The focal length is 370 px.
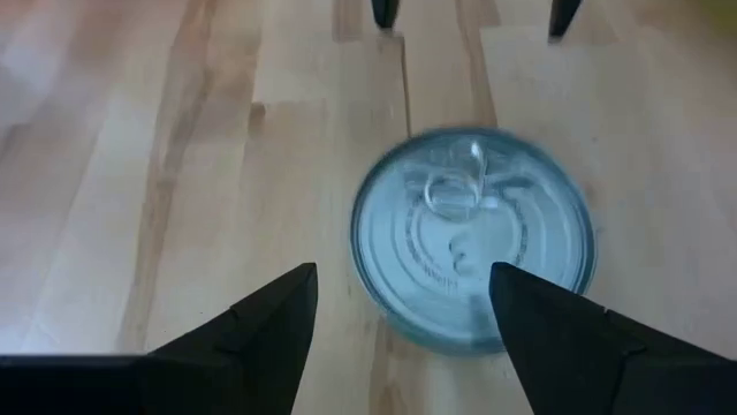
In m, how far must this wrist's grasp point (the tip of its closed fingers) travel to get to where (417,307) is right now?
0.02

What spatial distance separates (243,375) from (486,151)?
0.12m

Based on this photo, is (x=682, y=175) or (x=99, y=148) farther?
(x=99, y=148)

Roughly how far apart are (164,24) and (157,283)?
0.590ft

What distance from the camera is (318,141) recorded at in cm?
19.4

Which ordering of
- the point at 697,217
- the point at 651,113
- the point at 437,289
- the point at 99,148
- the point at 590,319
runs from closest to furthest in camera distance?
the point at 590,319
the point at 437,289
the point at 697,217
the point at 651,113
the point at 99,148

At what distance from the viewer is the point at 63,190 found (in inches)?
7.66

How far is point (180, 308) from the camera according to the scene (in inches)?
6.39

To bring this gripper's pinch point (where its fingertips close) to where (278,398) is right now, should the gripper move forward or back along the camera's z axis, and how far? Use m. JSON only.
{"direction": "back", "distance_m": 0.034}

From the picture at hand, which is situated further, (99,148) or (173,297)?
(99,148)

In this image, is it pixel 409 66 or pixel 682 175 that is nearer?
pixel 682 175

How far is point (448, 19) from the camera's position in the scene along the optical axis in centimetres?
22.5

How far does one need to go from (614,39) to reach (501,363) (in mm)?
188

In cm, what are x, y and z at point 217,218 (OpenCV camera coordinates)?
(-7.5, 0.3, 18.0)

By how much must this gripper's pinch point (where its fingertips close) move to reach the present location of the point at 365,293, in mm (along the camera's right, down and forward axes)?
(-13, 16, 49)

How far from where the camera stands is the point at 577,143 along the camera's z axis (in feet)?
0.59

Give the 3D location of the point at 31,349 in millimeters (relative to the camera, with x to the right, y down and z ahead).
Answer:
(-147, 60, 160)

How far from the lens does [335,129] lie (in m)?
0.20

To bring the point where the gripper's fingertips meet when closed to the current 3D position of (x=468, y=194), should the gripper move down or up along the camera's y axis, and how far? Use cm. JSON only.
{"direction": "up", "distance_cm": 2.6}

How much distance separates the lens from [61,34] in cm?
25.1

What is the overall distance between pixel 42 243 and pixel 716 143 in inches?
12.95

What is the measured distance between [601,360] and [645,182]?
142mm

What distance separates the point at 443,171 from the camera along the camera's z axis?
5.84 inches

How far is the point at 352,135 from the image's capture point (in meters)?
0.19

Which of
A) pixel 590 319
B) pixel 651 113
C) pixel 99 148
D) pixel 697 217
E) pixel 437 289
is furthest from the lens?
pixel 99 148

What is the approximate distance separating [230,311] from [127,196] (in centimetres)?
15.5

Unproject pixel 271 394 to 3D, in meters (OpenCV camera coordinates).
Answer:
(-0.020, 0.036, 0.072)
